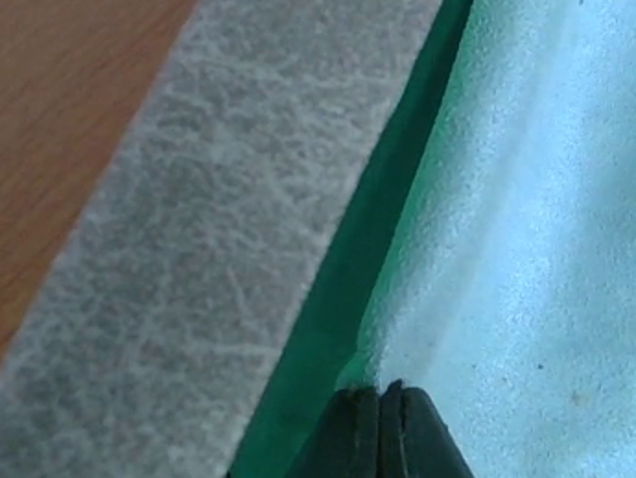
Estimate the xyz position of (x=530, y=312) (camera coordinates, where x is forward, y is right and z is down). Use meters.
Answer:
(0.118, 0.035, 0.012)

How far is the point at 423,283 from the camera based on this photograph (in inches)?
4.36

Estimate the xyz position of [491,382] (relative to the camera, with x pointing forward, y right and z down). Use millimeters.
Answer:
(116, 28, 23)

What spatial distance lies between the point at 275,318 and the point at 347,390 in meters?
0.043

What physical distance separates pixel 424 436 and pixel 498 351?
0.042 metres

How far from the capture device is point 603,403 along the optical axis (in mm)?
117

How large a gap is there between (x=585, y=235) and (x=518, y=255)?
0.042 ft

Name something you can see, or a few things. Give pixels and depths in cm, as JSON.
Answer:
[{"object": "lid", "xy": [246, 150], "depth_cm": 5.3}, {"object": "light blue cloth", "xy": [633, 187], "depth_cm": 12.2}]

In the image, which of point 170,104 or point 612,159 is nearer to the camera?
point 170,104

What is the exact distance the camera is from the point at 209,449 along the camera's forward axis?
0.050 metres

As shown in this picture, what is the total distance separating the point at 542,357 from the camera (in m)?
0.117

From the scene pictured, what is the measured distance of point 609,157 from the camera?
123 mm

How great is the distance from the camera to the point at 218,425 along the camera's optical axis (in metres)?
0.050

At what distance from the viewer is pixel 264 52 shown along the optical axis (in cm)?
5.4

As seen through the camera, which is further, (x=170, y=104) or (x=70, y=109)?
(x=70, y=109)

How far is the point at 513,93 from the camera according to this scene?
11.8cm

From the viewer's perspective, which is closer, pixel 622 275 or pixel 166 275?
pixel 166 275

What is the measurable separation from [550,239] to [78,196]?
86 mm
